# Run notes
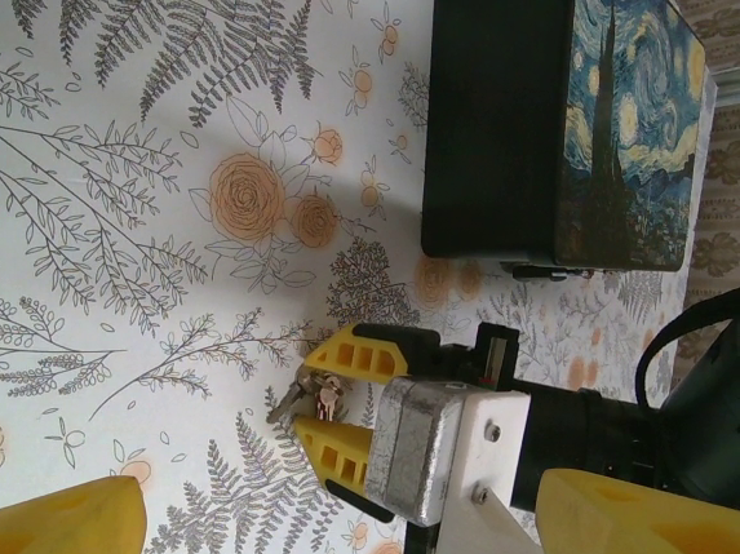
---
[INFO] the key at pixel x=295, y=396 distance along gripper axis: 5.7 in.
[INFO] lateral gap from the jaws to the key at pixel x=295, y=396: Left: 0.8 in.
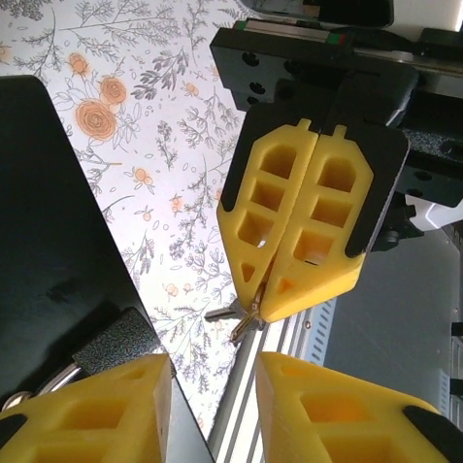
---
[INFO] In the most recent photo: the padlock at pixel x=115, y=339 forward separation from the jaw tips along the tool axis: 1.3 in.
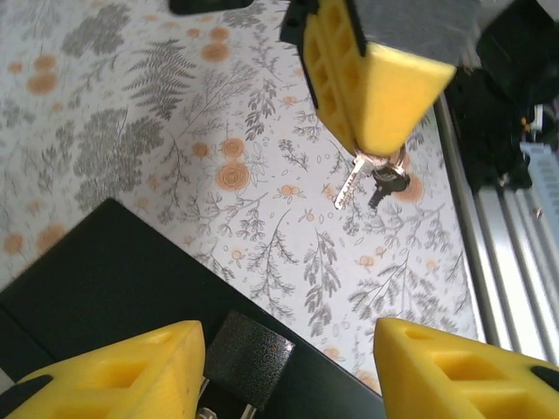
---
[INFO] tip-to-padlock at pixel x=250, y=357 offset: Left: 0.6 in, down: 1.6 in, forward: 1.1 in.
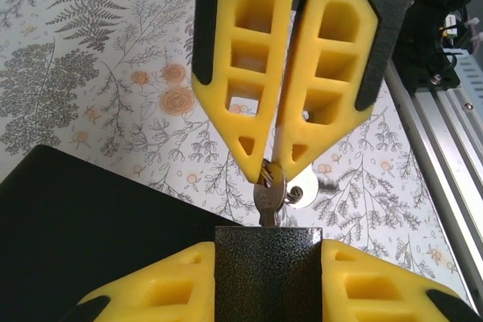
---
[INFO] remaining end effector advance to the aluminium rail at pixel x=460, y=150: 9.7 in.
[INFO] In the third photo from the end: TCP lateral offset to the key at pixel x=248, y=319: Right: 0.5 in.
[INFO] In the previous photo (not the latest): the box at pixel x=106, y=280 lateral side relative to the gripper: Left.
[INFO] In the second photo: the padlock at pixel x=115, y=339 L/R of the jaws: Left.
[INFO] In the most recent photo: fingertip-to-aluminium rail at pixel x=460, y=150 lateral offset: Right: 8.8 in.
